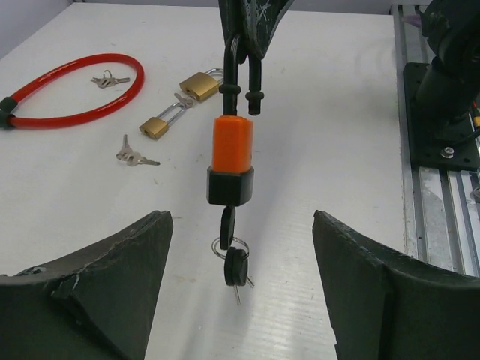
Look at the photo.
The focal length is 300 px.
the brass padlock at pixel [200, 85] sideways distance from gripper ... Left by 62 mm
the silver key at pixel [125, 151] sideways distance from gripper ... Left by 151 mm
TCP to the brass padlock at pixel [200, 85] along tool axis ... 299 mm
